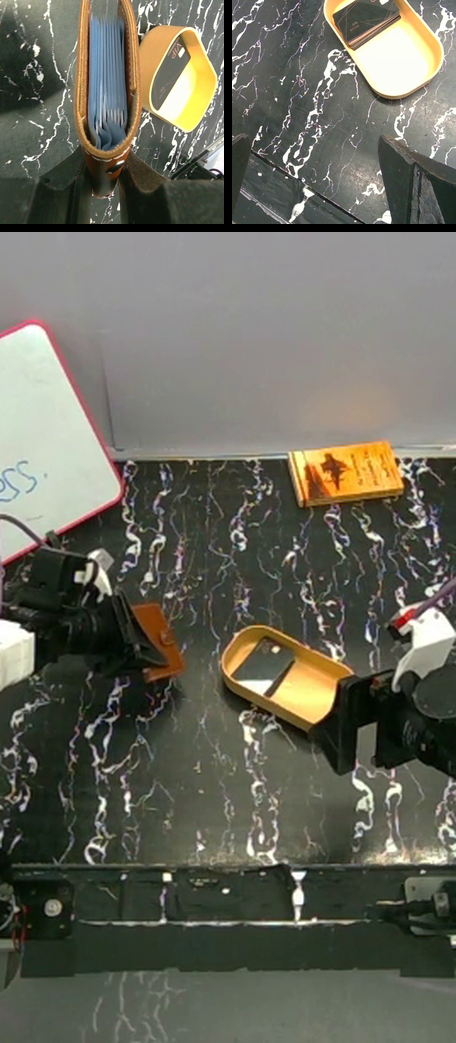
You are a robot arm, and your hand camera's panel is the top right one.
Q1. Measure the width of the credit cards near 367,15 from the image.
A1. 0.083 m.

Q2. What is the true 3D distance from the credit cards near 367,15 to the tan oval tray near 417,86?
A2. 0.131 m.

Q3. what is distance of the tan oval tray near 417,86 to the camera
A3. 0.286 m.

